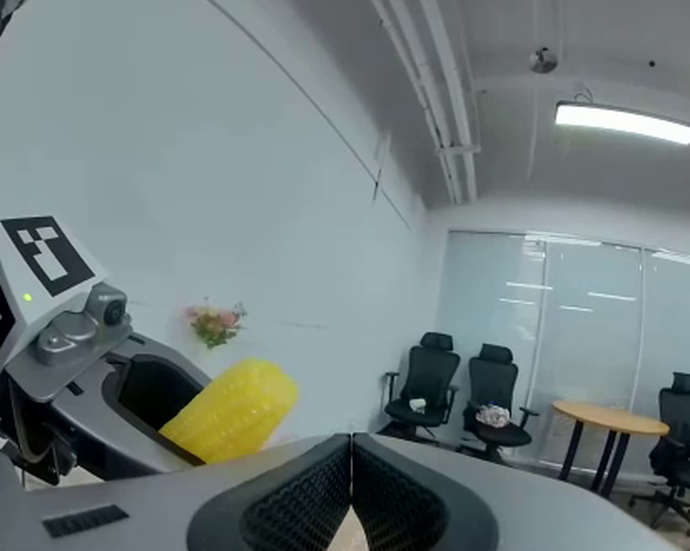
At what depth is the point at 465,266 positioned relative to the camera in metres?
2.486

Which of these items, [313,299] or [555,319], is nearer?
[313,299]

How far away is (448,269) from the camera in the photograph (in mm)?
2564

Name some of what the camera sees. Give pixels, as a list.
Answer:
- corn cob [229,406]

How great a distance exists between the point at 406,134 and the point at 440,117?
2.050 ft

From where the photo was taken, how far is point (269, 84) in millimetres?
917

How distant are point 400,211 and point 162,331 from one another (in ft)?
6.416

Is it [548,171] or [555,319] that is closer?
[555,319]

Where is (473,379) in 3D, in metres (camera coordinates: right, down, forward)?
(1.154, 0.918, 1.971)

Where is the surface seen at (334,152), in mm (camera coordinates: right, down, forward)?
(-58, -670, 1330)

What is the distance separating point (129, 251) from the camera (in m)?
0.570

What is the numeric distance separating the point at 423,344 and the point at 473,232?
4.299 ft

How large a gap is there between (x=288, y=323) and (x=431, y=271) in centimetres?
194.9

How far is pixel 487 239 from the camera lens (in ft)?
7.990

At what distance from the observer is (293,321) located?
1127 mm

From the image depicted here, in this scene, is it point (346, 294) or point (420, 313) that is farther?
point (420, 313)

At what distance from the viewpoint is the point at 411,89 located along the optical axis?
231.9 centimetres

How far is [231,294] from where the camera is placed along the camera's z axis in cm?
85.6
